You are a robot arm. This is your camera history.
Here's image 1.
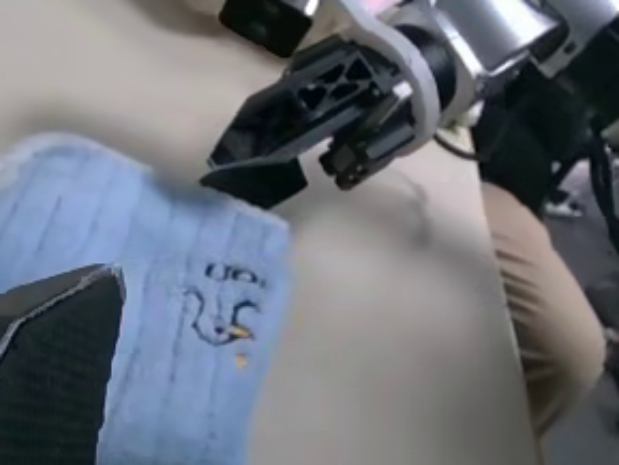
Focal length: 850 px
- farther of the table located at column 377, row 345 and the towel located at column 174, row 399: table
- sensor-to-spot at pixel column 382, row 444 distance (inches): 12.1
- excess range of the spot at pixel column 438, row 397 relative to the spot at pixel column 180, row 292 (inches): 2.6
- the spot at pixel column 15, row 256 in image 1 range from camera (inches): 10.4
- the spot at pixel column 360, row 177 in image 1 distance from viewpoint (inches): 15.5
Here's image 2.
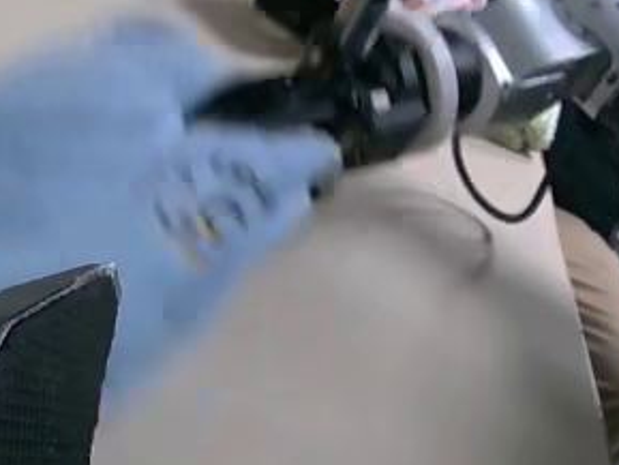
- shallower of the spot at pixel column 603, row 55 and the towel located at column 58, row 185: towel located at column 58, row 185
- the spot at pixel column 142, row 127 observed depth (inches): 12.1
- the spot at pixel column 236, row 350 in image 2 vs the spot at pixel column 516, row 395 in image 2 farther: spot at pixel column 516, row 395 in image 2
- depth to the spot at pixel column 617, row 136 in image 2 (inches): 16.6
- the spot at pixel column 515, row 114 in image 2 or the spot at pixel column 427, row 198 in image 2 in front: spot at pixel column 515, row 114 in image 2
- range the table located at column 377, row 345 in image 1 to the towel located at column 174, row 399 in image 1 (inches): 5.6
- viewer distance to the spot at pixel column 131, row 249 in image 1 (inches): 11.4
